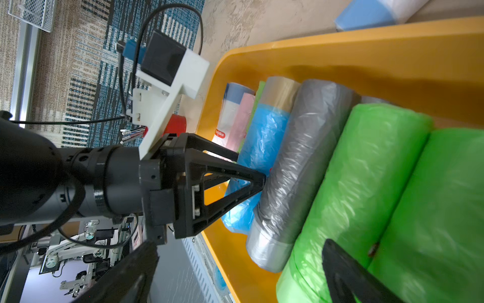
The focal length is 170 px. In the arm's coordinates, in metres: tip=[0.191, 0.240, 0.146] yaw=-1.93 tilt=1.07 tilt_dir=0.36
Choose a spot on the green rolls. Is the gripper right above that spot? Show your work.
Green rolls: pixel (367, 183)
Where the gripper would land: (298, 234)
Error right in the picture ≈ 0.051 m
Error up in the picture ≈ 0.033 m
Picture right, in the arm's axes = (cos(yaw), sin(yaw)) = (cos(-1.93), sin(-1.93)) = (-0.352, -0.936)
Picture up, in the arm's axes = (-sin(yaw), cos(yaw)) = (0.936, -0.352)
Move = error right × picture right + error up × picture up = 0.051 × (-0.352, -0.936) + 0.033 × (0.936, -0.352) = (0.013, -0.059) m
Target = tip + move = (0.191, 0.240) + (0.013, -0.059) = (0.204, 0.181) m
Distance to move = √(0.013² + (-0.059)²) = 0.060 m
Lined up (within 0.02 m)? 0.060 ≥ 0.02, so no
